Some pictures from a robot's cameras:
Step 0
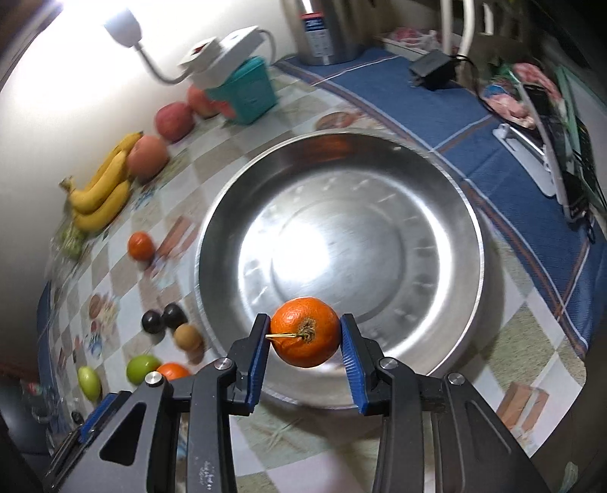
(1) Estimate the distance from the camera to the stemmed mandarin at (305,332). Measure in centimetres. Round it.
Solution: The stemmed mandarin at (305,332) sits about 10 centimeters away.
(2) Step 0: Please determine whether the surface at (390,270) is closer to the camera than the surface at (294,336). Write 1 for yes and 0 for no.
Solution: 0
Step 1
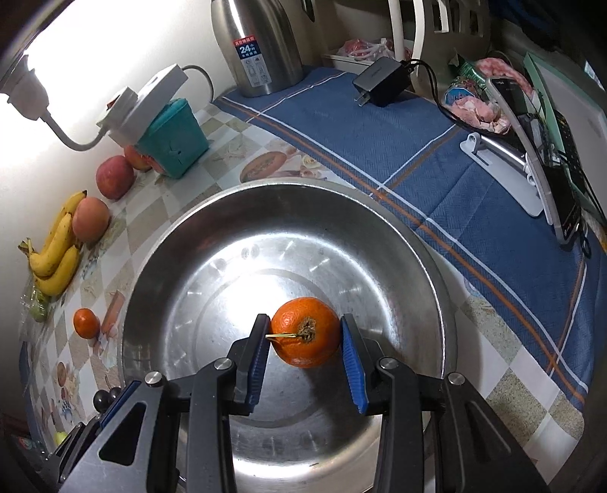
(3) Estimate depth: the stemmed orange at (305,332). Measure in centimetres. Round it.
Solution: 10 centimeters.
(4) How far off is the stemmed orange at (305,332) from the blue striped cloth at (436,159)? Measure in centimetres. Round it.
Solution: Roughly 20 centimeters in a straight line.
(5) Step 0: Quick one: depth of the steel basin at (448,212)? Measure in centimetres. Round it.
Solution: Its depth is about 16 centimeters.
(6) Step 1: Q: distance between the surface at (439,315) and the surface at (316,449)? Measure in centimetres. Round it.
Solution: It's about 11 centimeters.
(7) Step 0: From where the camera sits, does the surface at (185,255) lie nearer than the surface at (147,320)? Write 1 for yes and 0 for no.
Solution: 0
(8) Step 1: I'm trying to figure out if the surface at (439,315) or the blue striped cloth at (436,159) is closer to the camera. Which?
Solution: the surface at (439,315)
